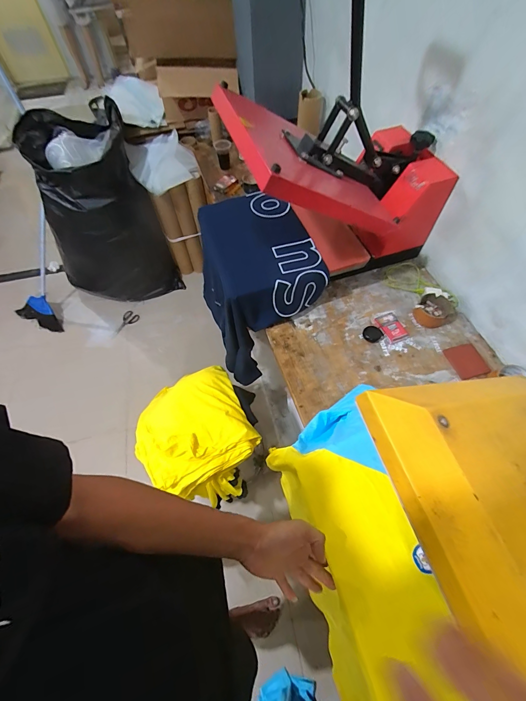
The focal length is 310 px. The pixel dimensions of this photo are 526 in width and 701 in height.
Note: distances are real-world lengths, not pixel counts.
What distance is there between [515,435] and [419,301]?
0.593 meters

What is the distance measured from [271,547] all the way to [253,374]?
68.4cm

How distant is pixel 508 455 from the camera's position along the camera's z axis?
0.324 metres

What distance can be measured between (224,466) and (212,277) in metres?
0.625

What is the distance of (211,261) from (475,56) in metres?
0.804

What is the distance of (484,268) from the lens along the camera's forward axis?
30.21 inches

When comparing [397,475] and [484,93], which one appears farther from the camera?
[484,93]

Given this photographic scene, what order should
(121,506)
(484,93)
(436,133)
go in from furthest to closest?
(436,133), (484,93), (121,506)

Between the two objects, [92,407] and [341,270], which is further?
[92,407]

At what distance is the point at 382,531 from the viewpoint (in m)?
0.481

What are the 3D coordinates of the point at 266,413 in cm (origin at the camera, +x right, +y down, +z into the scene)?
(1.9, 31.1, 152.7)

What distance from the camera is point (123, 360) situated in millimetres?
1857

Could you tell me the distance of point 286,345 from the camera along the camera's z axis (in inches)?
32.63

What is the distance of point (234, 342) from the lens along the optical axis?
1025 millimetres

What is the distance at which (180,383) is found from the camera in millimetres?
1117

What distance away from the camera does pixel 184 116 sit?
1.644 meters

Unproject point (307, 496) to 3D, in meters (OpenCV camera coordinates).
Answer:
(0.077, 0.256, 0.540)

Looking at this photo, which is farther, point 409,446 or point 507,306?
point 507,306

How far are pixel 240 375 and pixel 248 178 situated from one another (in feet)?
2.749

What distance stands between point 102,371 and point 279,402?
107.5 cm

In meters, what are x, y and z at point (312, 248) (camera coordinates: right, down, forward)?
(0.135, -0.276, 0.836)

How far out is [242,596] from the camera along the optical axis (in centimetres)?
117.9

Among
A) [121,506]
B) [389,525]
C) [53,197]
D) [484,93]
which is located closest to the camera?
[121,506]
